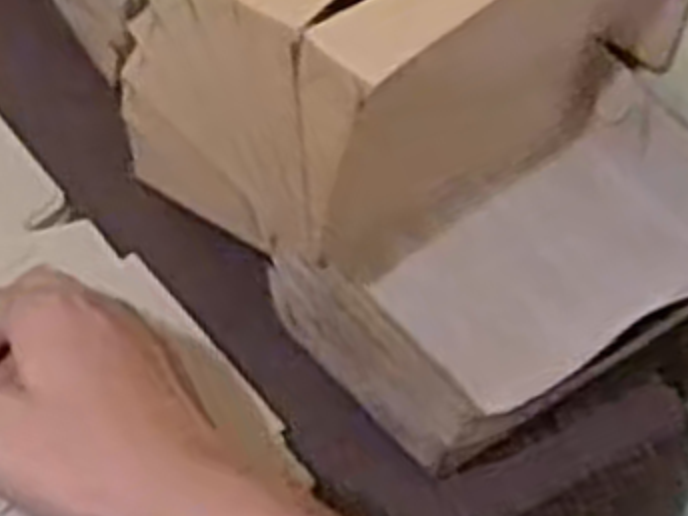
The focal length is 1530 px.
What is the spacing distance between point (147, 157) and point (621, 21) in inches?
8.35

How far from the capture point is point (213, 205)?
64.0 cm

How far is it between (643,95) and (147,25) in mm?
216

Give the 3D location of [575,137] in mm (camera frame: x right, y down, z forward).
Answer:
(102, -54, 691)

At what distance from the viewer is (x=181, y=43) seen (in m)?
0.59

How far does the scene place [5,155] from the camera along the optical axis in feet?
2.27

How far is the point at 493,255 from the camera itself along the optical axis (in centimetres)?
66.9

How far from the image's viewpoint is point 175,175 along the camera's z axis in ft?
2.16

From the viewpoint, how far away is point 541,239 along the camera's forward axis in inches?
26.54

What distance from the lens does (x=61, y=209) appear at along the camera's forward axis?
2.221 ft

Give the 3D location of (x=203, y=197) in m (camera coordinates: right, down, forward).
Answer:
(-0.059, -0.026, 0.643)

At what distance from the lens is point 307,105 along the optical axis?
538 millimetres

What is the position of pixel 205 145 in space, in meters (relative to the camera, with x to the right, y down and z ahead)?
(-0.056, -0.046, 0.618)

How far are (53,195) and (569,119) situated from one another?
232mm

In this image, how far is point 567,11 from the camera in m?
0.66

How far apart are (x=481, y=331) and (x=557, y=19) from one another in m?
0.14

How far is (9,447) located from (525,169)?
0.29m

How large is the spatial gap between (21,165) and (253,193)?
0.471 feet
